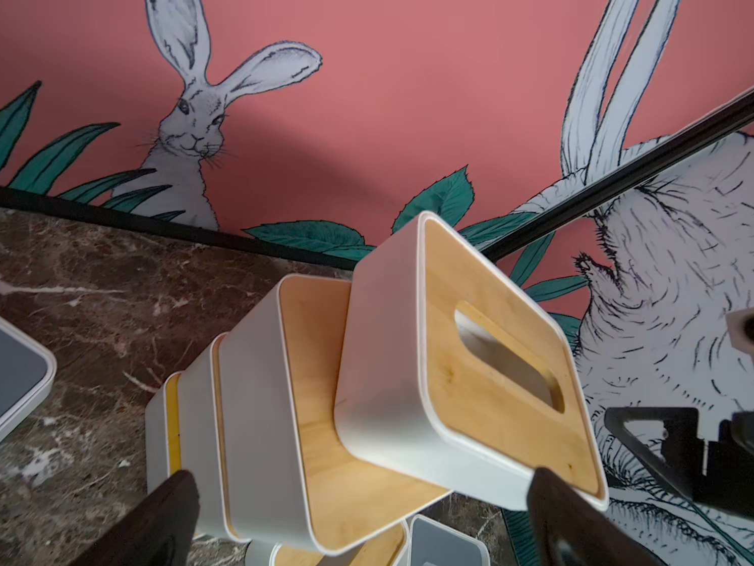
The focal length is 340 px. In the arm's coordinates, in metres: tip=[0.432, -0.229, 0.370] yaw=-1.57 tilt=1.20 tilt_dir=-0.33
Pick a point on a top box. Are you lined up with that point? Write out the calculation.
Top box: at (460, 367)
Going straight down, the gripper lands at: (120, 529)
Gap right in the picture ~ 0.063 m
Gap up in the picture ~ 0.051 m
Picture right, in the arm's axes = (cos(yaw), sin(yaw)) = (cos(-1.57), sin(-1.57)) = (0.001, -1.000)
Picture up, in the arm's axes = (-sin(yaw), cos(yaw)) = (1.000, 0.001)
Move = gap right * picture right + gap up * picture up = 0.063 * (0.001, -1.000) + 0.051 * (1.000, 0.001) = (0.051, -0.063) m
Goal = tip + move = (0.432, -0.229) + (0.051, -0.063) = (0.483, -0.292) m
Distance to move = sqrt(0.051**2 + (-0.063)**2) = 0.081 m
Lined up (within 0.02 m)? 0.081 >= 0.02, so no
